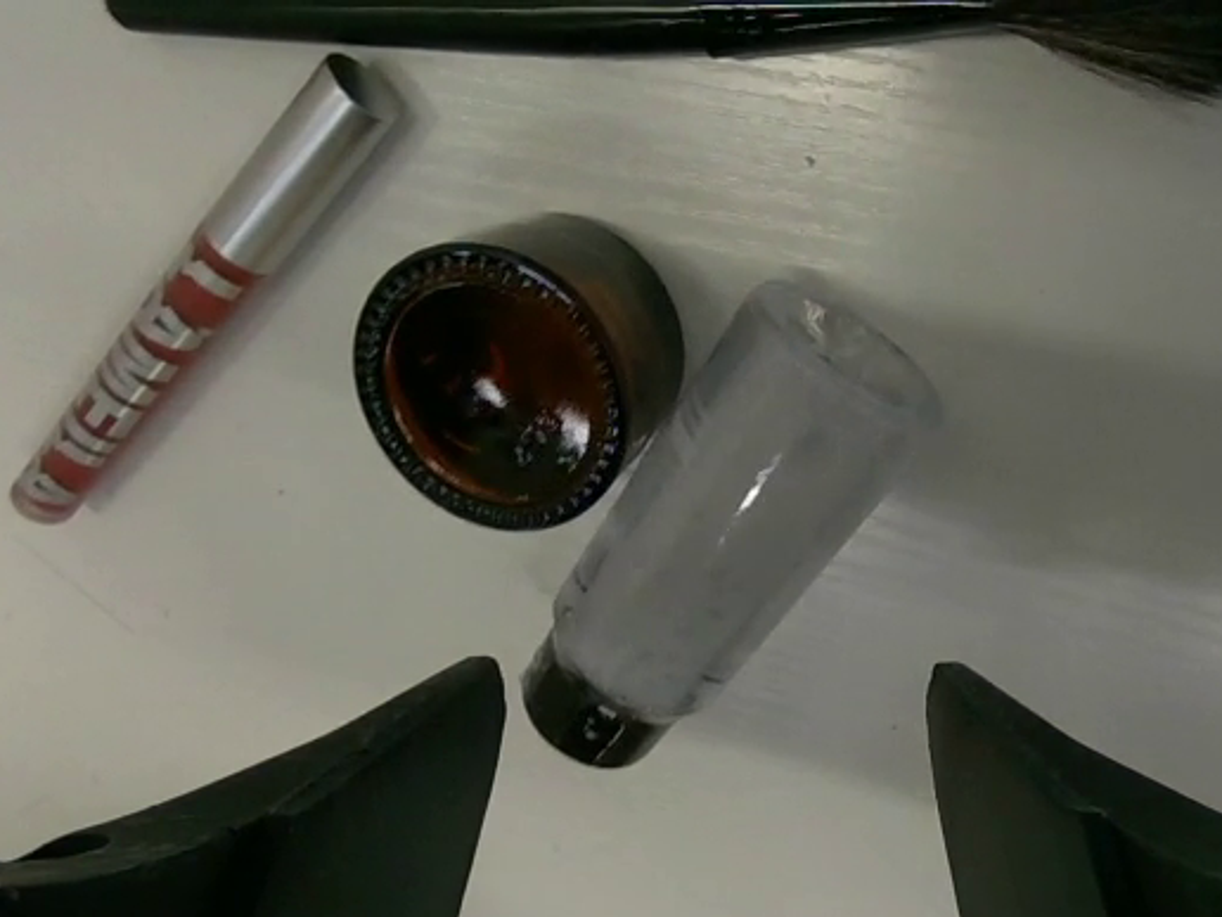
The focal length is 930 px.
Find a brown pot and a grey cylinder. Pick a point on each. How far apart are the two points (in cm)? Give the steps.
Brown pot: at (517, 368), depth ≈ 13.9 cm
Grey cylinder: at (732, 503), depth ≈ 14.0 cm
Difference across the image ≈ 3.8 cm
Depth difference = 14.0 - 13.9 = 0.1 cm
Straight-line distance = √(difference across the image² + depth difference²) = √(3.8² + 0.1²) = 3.8 cm
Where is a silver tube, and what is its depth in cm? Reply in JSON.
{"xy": [195, 297], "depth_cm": 16.6}
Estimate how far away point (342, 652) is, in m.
0.216
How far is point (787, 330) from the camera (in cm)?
13.2
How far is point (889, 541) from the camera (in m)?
0.170
